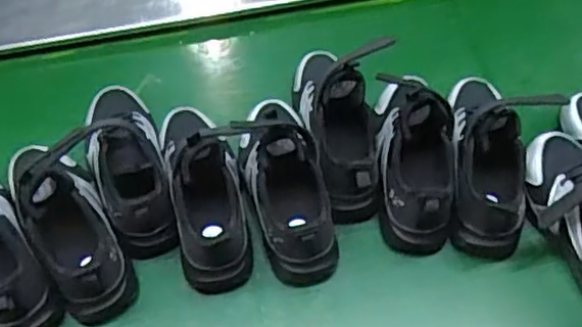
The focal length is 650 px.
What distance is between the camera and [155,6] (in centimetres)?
87.0

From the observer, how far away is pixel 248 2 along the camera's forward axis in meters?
0.881

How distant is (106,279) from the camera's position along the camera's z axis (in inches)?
24.52

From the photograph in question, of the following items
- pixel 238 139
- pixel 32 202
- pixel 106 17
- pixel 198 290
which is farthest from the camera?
pixel 106 17

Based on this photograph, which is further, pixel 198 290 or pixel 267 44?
pixel 267 44

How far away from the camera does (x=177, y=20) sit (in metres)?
0.872

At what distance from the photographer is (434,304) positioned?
66.3 centimetres

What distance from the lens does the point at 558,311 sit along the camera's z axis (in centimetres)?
65.5

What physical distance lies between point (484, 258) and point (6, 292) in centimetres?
47.3

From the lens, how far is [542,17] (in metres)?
0.894

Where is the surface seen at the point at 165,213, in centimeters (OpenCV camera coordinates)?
(-13.3, 5.3, 69.1)

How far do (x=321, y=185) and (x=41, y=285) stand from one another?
0.948ft

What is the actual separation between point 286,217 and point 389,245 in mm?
117

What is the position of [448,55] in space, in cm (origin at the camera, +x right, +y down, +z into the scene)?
(21.2, -14.5, 87.7)

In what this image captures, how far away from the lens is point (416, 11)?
35.06 inches

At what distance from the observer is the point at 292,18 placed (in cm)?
88.8

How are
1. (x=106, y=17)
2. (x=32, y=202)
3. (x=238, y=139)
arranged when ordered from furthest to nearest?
(x=106, y=17), (x=238, y=139), (x=32, y=202)

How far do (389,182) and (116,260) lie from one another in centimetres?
28.7

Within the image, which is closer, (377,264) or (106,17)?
(377,264)

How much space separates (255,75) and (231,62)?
3.7 centimetres

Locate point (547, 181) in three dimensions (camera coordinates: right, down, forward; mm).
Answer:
(272, 19, 693)

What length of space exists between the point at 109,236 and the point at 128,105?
169mm

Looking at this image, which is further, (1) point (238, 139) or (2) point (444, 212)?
(1) point (238, 139)
